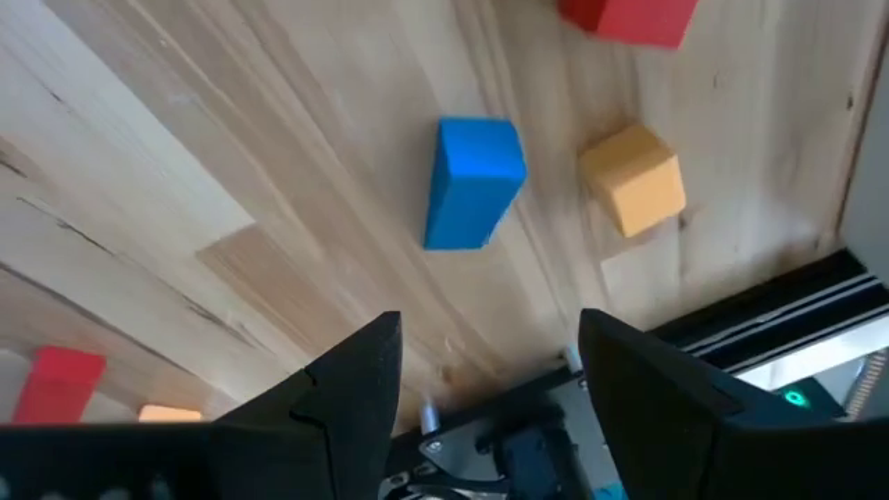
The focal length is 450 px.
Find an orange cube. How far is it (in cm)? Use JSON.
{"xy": [632, 181], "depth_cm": 17.5}
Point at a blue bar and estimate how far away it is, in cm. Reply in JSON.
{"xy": [472, 181], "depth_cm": 16.5}
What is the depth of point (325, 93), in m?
0.161
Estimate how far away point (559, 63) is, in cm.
17.3
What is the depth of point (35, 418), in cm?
21.1
